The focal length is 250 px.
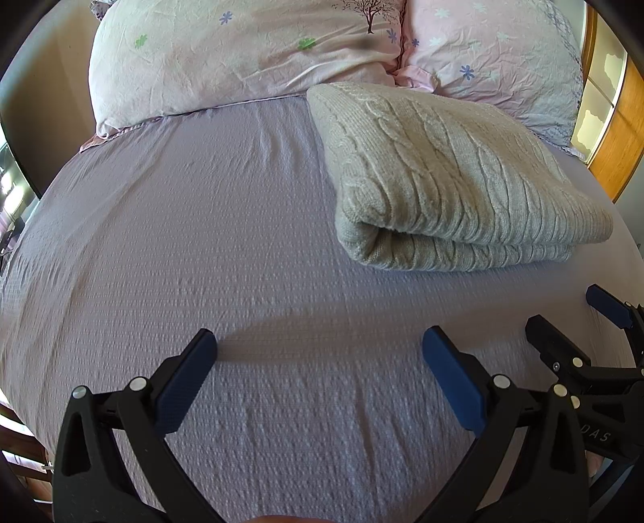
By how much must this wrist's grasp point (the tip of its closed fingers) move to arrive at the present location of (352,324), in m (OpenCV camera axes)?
(0.015, -0.005, -0.011)

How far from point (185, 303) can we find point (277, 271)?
5.6 centimetres

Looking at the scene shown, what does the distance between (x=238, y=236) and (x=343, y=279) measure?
7.1 cm

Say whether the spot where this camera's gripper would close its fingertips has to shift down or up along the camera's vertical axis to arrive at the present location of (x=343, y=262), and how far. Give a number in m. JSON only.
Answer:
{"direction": "up", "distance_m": 0.035}

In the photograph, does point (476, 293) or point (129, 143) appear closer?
point (476, 293)

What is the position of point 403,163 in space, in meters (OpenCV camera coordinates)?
(0.035, -0.043, 0.096)

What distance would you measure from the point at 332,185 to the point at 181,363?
15.0 centimetres

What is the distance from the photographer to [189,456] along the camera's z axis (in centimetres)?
7.7

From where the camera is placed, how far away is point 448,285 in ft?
0.428

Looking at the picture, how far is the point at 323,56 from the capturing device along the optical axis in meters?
0.240

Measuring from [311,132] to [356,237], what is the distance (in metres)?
0.168

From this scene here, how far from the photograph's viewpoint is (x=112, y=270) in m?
0.133

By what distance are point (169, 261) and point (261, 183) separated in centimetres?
8.8

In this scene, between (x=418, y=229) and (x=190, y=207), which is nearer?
(x=418, y=229)

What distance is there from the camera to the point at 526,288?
128 mm

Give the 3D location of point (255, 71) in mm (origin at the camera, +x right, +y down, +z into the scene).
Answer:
(-86, -251, 243)

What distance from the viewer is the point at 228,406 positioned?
0.310 feet

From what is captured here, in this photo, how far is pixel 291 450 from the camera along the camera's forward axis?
8.4cm

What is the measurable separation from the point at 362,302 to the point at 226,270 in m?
0.078

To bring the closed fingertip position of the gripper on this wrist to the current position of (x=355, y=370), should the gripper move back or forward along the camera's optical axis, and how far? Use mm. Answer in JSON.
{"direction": "back", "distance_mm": 24}

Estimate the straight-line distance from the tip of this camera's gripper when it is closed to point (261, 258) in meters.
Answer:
0.052

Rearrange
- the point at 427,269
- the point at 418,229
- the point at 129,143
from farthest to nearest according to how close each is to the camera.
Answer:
the point at 129,143 → the point at 427,269 → the point at 418,229

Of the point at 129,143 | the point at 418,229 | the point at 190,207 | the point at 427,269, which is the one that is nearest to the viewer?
the point at 418,229

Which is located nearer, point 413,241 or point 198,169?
point 413,241

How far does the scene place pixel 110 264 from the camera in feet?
0.444

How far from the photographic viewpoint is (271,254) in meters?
0.142

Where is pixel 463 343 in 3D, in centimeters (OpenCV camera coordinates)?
(7.5, 4.3, 11.1)
